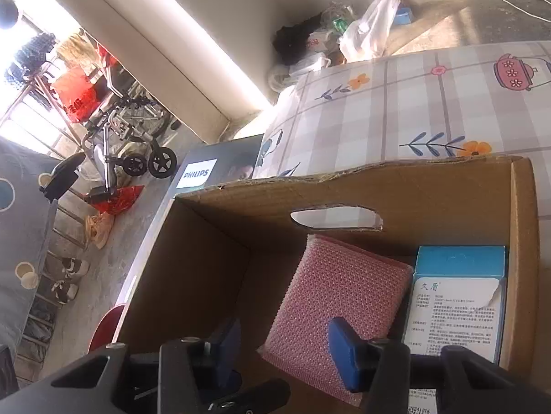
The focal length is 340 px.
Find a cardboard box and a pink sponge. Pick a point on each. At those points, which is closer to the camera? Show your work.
Cardboard box: pixel (227, 247), depth ≈ 34.8 cm
Pink sponge: pixel (344, 280), depth ≈ 26.7 cm
Comparison: 26.7 < 34.8
Closer: pink sponge
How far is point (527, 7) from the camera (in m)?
0.879
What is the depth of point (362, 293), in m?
0.256
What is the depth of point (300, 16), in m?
1.535
